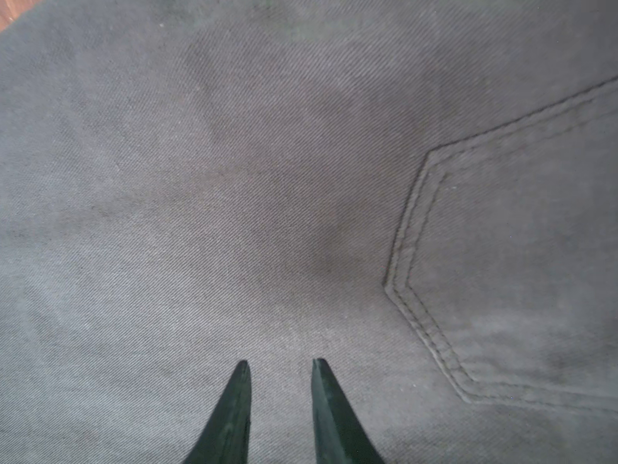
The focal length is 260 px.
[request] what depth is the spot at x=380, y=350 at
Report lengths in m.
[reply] About 0.133 m.
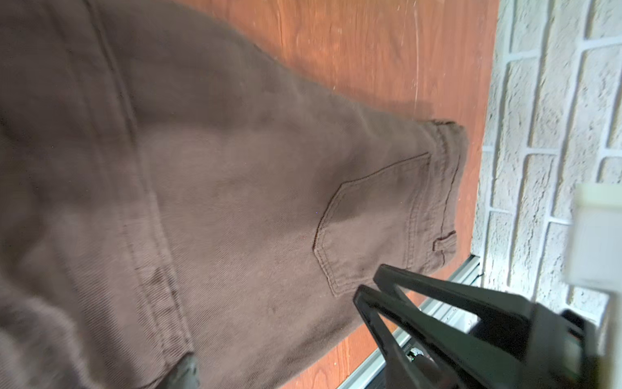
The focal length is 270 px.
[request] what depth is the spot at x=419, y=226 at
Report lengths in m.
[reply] About 0.314 m.
